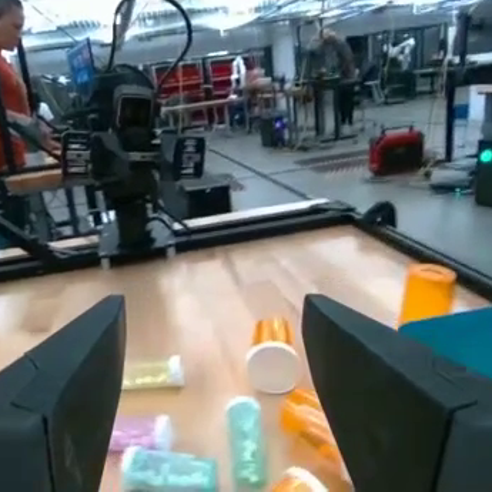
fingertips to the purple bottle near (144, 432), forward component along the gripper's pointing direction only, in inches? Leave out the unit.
7.5
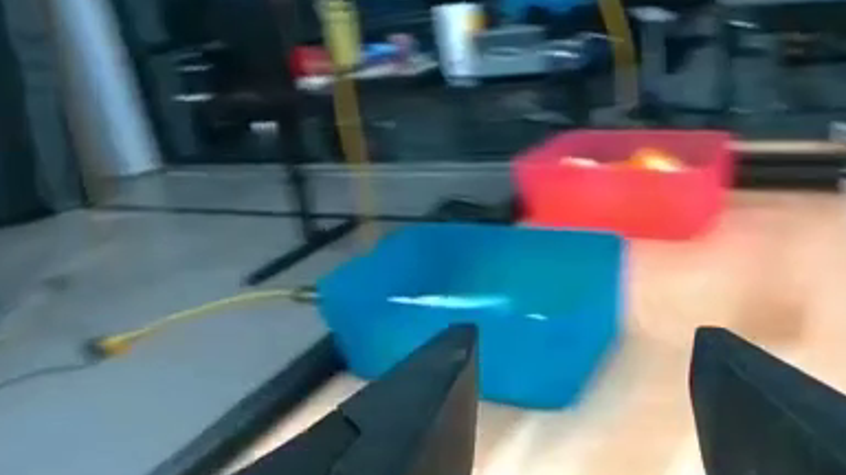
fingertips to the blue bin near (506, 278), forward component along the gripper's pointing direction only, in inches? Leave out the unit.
15.8
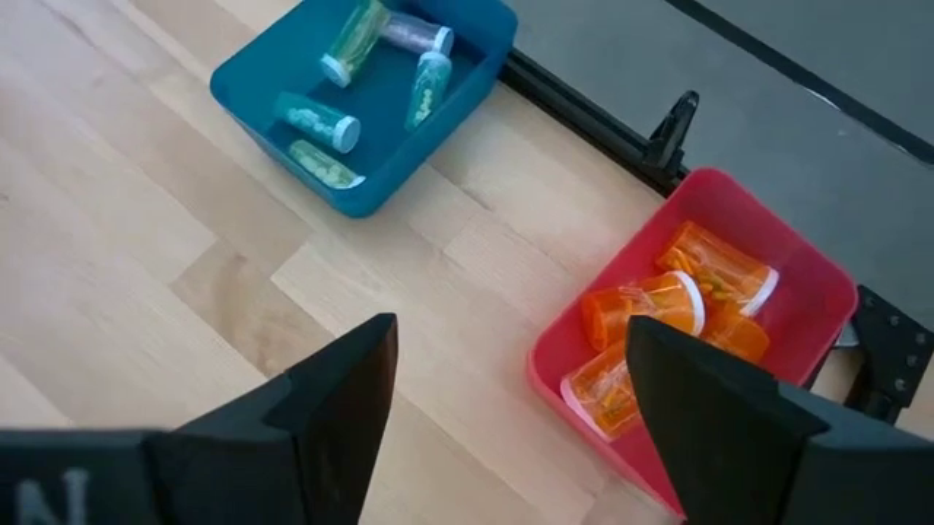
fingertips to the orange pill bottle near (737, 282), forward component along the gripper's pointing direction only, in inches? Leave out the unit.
7.7
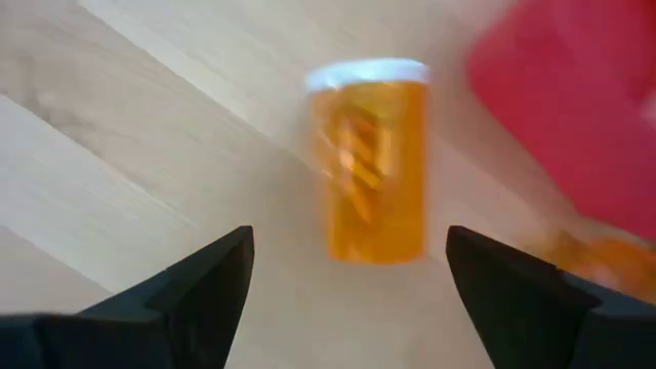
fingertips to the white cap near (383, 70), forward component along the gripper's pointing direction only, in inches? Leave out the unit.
0.5
